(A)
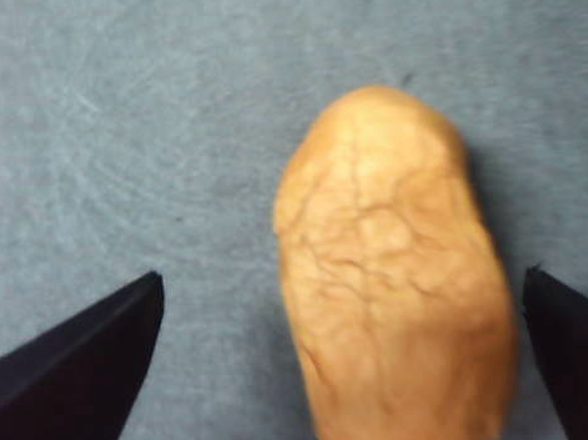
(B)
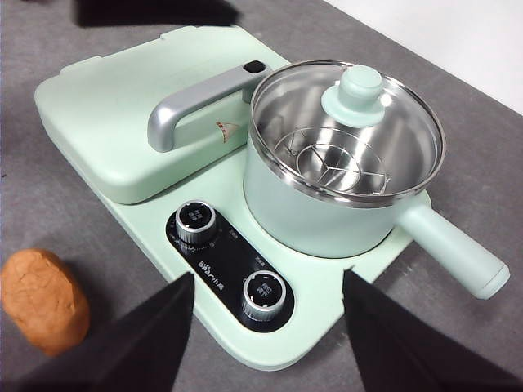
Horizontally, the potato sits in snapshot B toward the left.
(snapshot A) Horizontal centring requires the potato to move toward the left.
